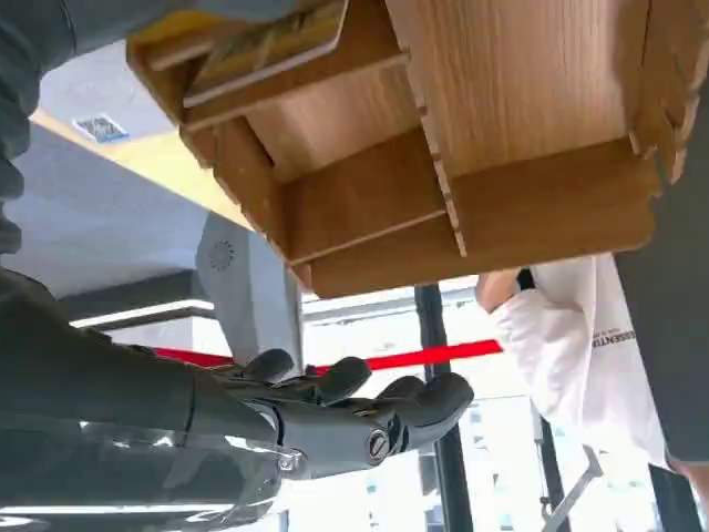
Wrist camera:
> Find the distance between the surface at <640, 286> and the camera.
Roughly 283mm.
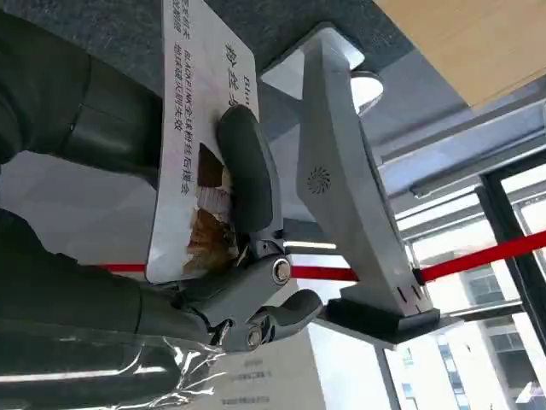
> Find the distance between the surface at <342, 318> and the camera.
Roughly 1042mm.
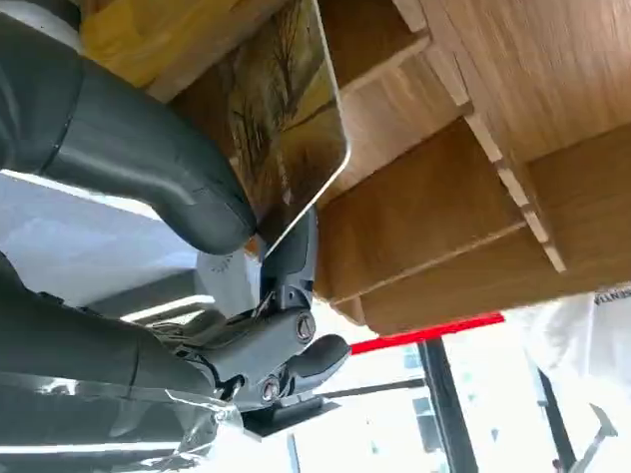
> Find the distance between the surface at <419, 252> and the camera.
Roughly 178mm.
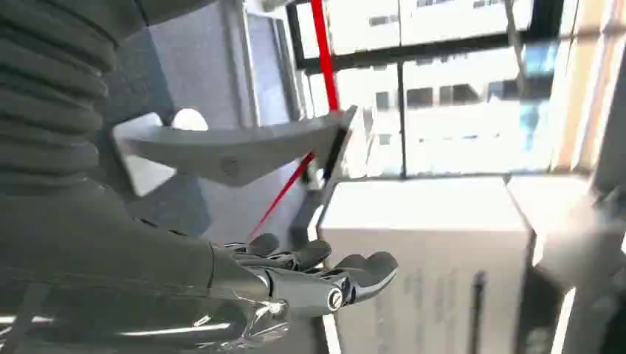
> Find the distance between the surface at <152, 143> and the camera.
Roughly 1299mm.
